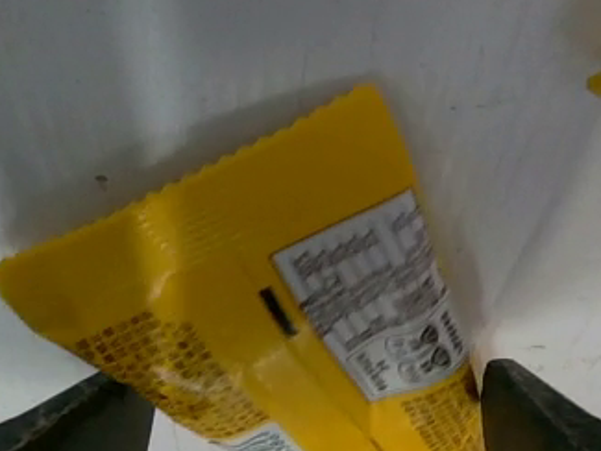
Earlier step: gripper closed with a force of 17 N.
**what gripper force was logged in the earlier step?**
The logged gripper force was 17 N.

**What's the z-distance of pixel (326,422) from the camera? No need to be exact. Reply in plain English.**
I'd say 5 inches.

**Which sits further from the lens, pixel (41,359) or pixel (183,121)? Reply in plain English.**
I think pixel (41,359).

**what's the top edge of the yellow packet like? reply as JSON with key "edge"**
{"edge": "serrated"}

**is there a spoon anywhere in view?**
No, no spoon in view.

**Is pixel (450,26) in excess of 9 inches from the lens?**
no

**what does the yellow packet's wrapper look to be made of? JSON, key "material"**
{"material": "plastic film"}

